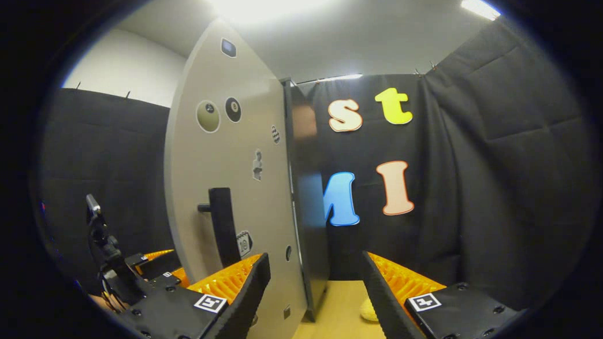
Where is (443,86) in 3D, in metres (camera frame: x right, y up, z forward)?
(0.816, 0.578, 0.736)

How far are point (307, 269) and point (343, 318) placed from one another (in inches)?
12.13

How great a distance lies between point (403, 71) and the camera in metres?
1.002

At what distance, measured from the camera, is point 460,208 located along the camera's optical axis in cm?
64.8

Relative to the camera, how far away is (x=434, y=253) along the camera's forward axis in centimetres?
67.6

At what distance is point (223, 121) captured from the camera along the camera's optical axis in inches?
9.49

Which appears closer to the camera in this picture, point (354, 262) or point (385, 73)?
point (354, 262)

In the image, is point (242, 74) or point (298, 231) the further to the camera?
point (298, 231)

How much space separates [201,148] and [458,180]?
102.6 centimetres

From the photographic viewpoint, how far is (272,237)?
0.341 meters

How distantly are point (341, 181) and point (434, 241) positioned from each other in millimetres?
623

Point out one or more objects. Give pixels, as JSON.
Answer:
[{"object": "black handle", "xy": [223, 227]}]

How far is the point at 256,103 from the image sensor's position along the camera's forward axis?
13.83 inches

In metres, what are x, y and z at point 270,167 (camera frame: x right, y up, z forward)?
(-0.066, 0.006, 0.381)

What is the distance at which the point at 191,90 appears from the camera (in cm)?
17.6

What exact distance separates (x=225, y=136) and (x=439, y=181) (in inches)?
38.04

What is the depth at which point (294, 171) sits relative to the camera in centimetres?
47.9
